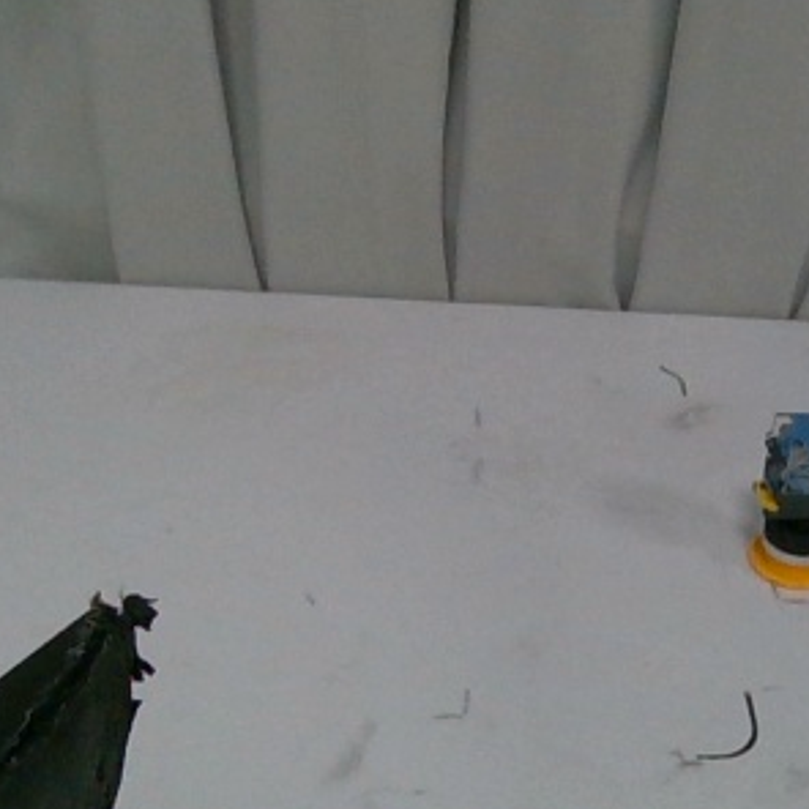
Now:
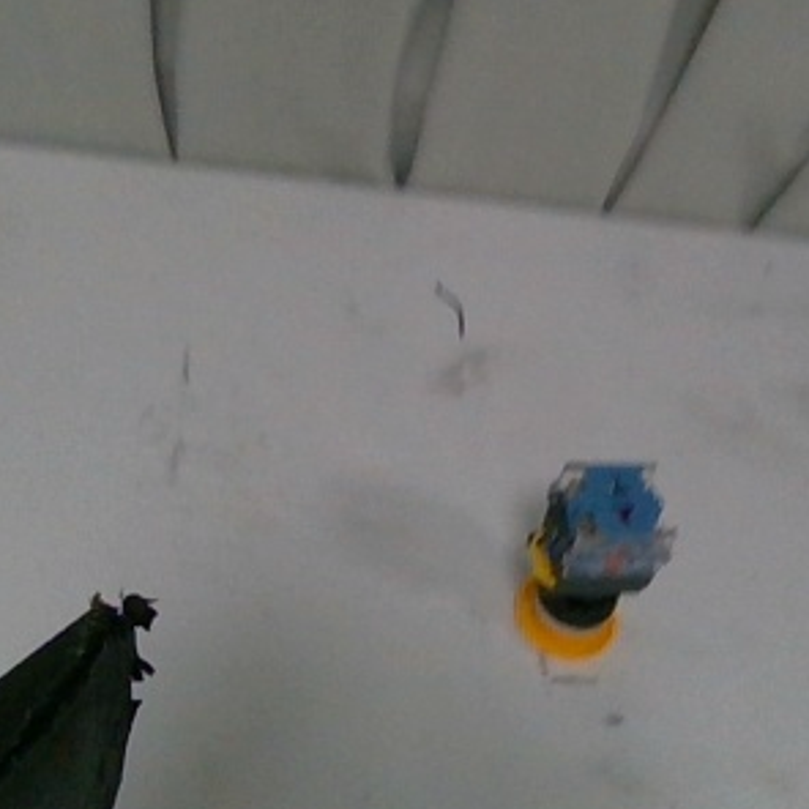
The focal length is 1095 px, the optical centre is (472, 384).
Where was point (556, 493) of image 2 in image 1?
[770, 440]
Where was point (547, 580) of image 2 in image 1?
[771, 507]
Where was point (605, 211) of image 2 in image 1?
[792, 317]
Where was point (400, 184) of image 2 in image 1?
[624, 306]
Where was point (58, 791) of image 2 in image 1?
on the gripper
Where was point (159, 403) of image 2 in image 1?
[461, 439]
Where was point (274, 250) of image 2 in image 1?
[534, 349]
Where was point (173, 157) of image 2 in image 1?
[451, 296]
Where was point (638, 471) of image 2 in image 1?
out of view
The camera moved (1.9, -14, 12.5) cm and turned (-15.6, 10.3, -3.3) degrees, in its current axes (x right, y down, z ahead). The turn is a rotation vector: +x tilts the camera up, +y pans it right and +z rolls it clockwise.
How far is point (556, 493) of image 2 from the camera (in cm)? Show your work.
Match in image 1: (770, 440)
Lens distortion: small
With the camera's turn undone = (770, 440) rotated by (15.6, -10.3, 3.3) degrees = (574, 152)
Shift in y = 152 - 493 = -341 px
Pixels from centre = 152 - 384 = -232 px
Depth = (focal length * move down - pixels from centre * move ahead) / shift = (1095 * (-14) - (-232) * 12.5) / (-341) = (-15330 - (-2900)) / (-341) = -12430 / (-341) = 36.5 cm
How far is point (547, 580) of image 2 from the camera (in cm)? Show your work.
Match in image 1: (771, 507)
Lens distortion: small
With the camera's turn undone = (771, 507) rotated by (15.6, -10.3, 3.3) degrees = (568, 218)
Shift in y = 218 - 580 = -362 px
Pixels from centre = 218 - 384 = -166 px
Depth = (focal length * move down - pixels from centre * move ahead) / shift = (1095 * (-14) - (-166) * 12.5) / (-362) = (-15330 - (-2075)) / (-362) = -13255 / (-362) = 36.6 cm
